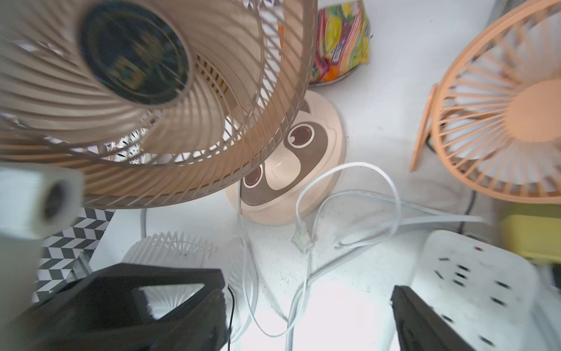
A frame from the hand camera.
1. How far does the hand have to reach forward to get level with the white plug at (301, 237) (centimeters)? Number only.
14.1
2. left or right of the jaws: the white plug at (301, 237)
right
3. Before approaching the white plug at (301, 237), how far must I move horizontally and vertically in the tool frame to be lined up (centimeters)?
right 1.7 / down 9.5
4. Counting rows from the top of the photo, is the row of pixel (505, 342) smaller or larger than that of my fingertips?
larger
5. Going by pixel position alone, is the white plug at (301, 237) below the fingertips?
no
